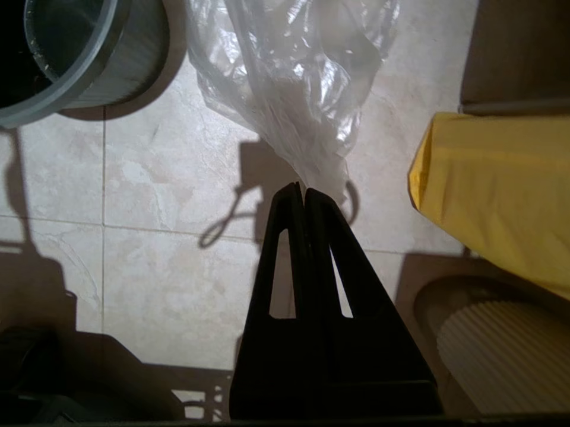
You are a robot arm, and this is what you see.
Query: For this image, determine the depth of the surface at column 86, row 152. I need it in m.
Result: 0.555 meters
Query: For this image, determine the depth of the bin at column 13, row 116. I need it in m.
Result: 0.286 meters
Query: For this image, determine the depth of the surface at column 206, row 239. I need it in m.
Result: 0.598 meters
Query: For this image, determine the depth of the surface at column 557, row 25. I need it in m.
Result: 0.537 meters
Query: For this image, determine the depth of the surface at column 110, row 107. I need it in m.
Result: 0.543 meters
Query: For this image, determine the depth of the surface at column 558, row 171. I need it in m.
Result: 0.335 meters
